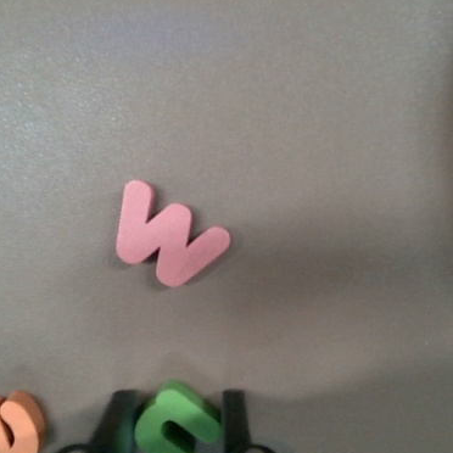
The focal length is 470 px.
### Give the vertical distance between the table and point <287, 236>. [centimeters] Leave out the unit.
0.0

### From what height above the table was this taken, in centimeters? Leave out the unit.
15.1

